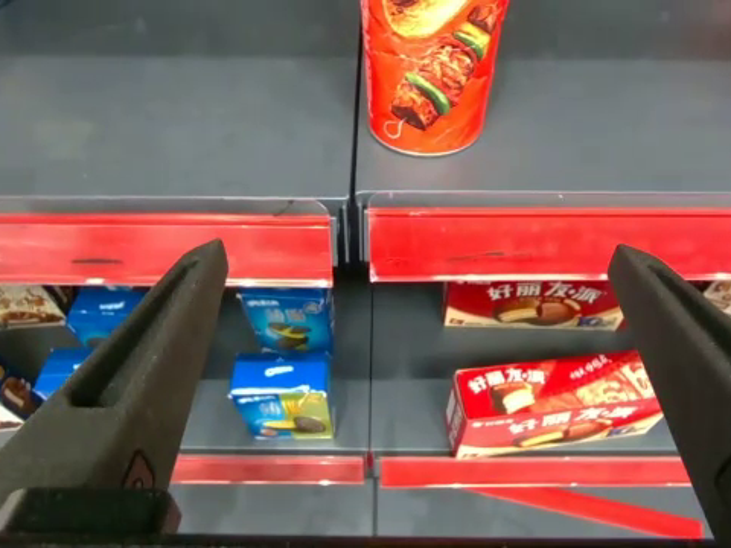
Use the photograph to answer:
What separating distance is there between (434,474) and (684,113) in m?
0.41

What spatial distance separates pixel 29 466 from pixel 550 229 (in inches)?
8.89

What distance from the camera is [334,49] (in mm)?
326

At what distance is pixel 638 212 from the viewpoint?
0.24 meters

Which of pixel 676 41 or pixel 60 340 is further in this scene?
pixel 60 340

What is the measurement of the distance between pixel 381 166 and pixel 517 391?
11.85 inches

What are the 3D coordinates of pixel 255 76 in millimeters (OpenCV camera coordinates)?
(-69, -123, 312)

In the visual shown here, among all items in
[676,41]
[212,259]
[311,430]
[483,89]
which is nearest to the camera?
[212,259]

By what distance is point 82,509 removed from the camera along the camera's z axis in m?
0.06

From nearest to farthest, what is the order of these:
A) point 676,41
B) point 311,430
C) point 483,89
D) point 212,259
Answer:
1. point 212,259
2. point 483,89
3. point 676,41
4. point 311,430

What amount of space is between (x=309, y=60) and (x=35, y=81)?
0.17 metres

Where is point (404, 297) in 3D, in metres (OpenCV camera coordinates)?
(0.049, 0.030, 0.627)

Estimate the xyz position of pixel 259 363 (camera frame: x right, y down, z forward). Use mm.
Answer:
(-99, 84, 470)

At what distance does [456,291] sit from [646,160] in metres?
0.32

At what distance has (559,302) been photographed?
0.56 m

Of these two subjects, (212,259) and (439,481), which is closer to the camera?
(212,259)

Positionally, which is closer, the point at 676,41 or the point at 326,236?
the point at 326,236

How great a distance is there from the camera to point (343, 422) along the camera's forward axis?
538 millimetres

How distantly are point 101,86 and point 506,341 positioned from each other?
47.0 centimetres

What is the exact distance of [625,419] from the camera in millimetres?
487

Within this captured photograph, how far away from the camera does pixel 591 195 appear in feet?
0.80

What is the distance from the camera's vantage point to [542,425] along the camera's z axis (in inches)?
18.75

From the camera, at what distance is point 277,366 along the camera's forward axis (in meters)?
0.47
